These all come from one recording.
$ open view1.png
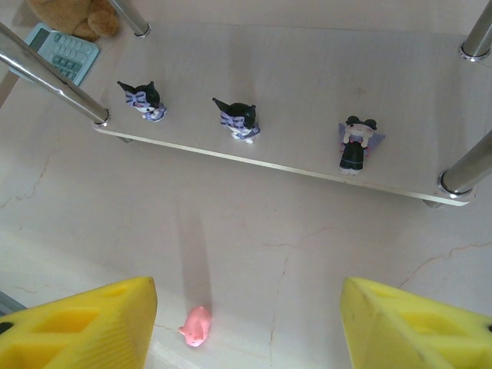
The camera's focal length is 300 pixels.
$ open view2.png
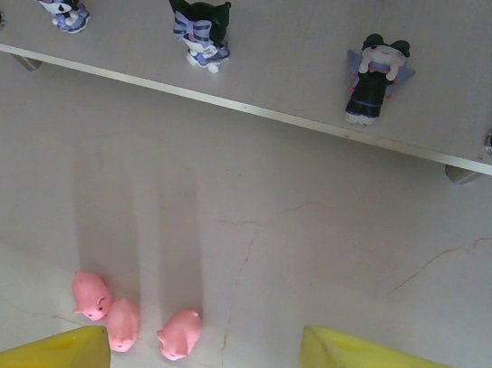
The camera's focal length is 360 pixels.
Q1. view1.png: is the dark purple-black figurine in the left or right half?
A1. Right.

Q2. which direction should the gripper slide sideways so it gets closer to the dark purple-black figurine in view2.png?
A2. Right.

